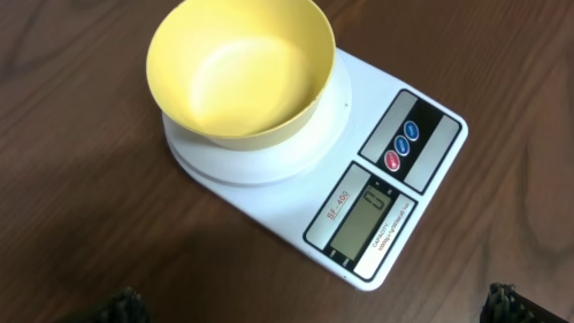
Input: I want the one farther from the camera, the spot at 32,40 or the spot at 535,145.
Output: spot at 32,40
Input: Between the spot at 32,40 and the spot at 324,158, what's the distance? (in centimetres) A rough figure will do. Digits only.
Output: 31
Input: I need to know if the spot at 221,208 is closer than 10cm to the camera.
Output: nope
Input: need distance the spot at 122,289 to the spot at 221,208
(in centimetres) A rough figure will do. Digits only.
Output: 9
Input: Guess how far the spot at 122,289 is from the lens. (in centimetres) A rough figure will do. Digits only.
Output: 27
